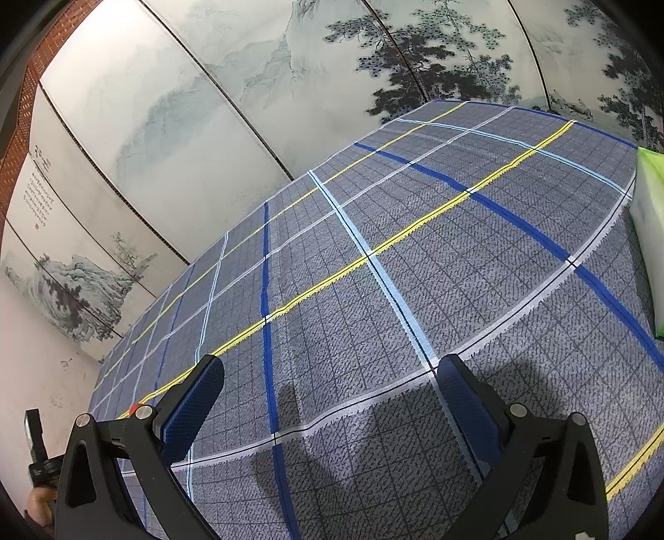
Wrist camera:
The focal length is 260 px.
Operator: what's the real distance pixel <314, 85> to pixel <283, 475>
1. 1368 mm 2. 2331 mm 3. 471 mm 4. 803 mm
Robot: 4. 803 mm
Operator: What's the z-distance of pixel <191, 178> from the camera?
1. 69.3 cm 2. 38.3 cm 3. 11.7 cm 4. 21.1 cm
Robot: 1. 69.3 cm
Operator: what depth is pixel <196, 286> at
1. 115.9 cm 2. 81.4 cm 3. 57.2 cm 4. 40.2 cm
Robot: 4. 40.2 cm
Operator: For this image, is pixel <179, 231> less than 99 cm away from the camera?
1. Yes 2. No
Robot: 1. Yes
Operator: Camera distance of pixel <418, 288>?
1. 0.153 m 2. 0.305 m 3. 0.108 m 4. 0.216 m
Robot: 1. 0.153 m
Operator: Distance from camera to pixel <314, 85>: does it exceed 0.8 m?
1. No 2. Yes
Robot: 1. No
